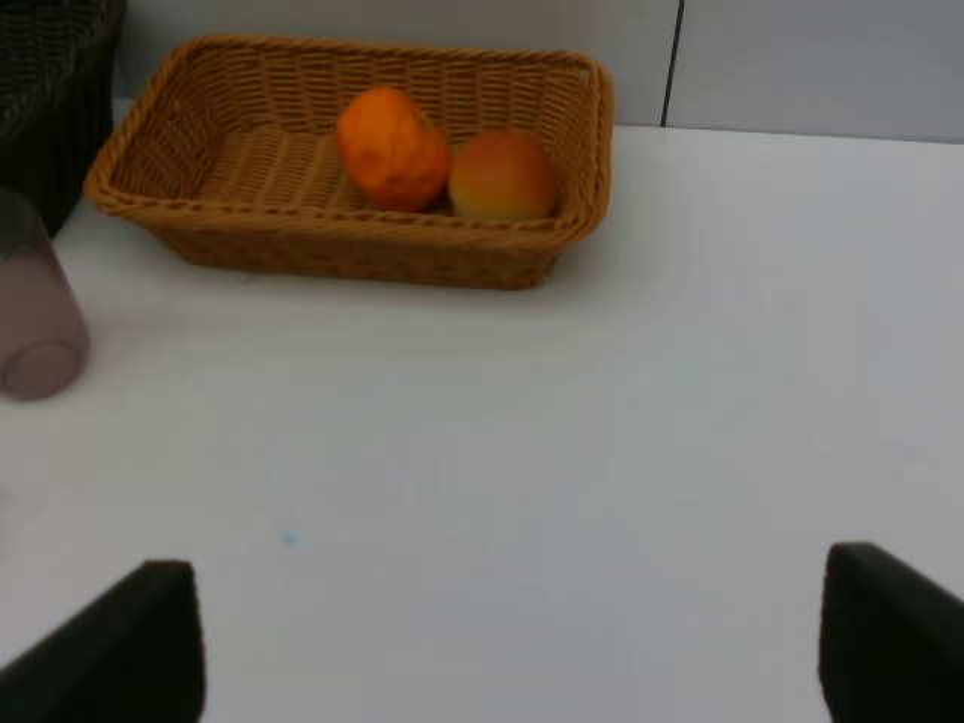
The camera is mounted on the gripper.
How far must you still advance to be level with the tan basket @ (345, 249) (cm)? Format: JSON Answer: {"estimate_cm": 40.3}
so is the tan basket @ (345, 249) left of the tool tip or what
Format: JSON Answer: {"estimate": true}
